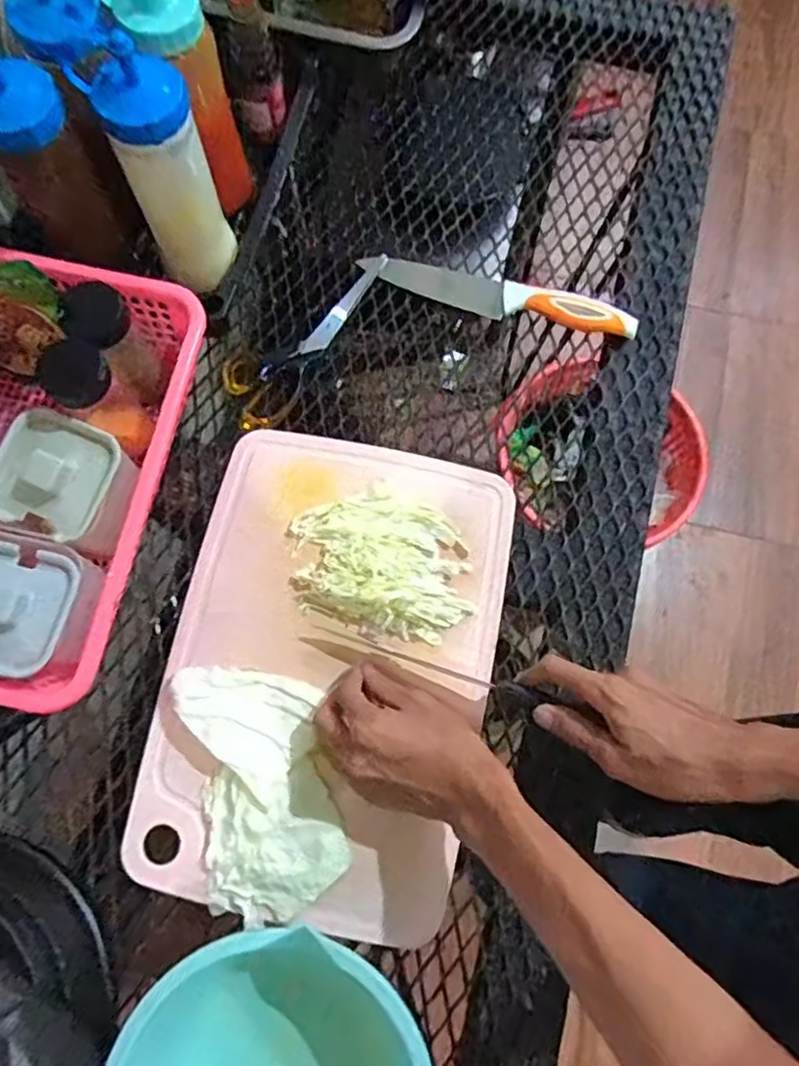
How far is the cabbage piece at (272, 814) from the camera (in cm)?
47.8
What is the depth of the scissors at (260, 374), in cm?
58.0
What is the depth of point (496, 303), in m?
0.585
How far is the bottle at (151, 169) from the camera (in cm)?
50.2
